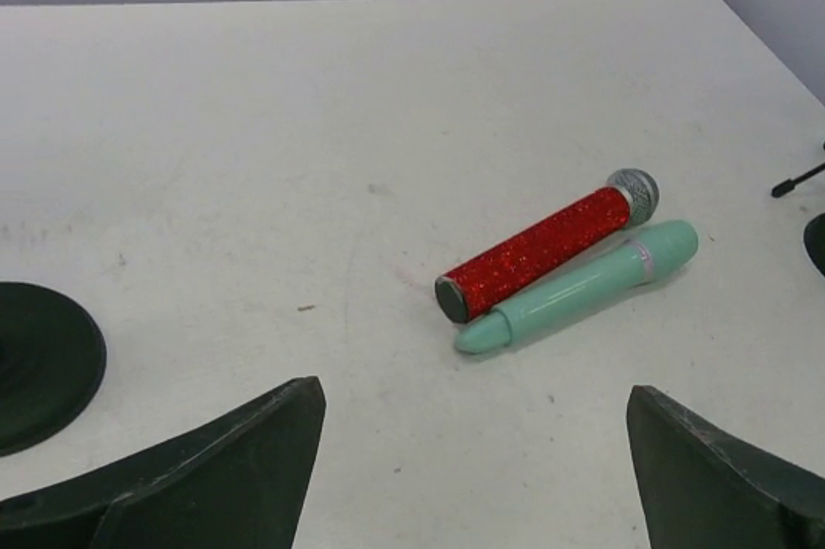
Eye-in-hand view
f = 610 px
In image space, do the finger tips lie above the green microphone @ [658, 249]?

Nope.

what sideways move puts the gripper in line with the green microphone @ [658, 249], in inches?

right 5.4

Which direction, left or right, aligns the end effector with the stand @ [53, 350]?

left

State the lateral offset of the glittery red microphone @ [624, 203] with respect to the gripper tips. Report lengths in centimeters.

right 11.1

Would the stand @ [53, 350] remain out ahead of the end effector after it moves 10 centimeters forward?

Yep.

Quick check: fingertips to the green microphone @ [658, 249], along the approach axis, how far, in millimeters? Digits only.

282

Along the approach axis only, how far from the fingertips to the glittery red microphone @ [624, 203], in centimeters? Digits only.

32.4

